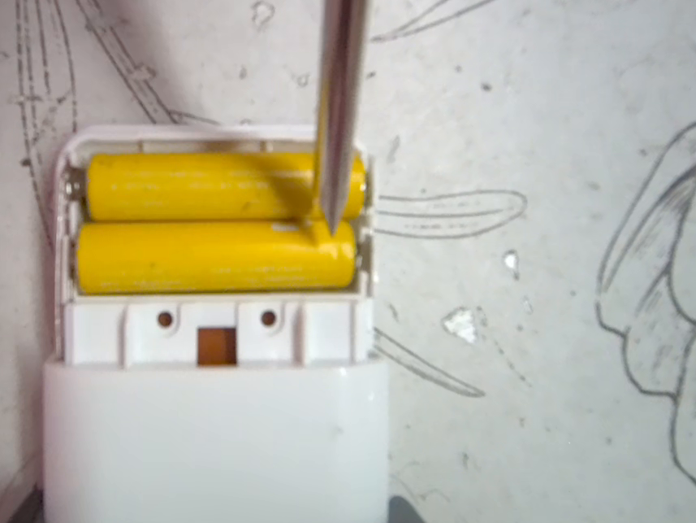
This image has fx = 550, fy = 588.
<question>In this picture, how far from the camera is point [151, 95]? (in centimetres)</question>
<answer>9.0</answer>
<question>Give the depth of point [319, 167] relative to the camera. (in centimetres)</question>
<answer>7.7</answer>
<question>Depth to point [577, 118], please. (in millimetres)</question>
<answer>113</answer>
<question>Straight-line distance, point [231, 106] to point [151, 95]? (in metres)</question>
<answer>0.014</answer>
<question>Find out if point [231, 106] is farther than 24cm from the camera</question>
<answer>No.</answer>
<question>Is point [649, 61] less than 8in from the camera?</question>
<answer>Yes.</answer>
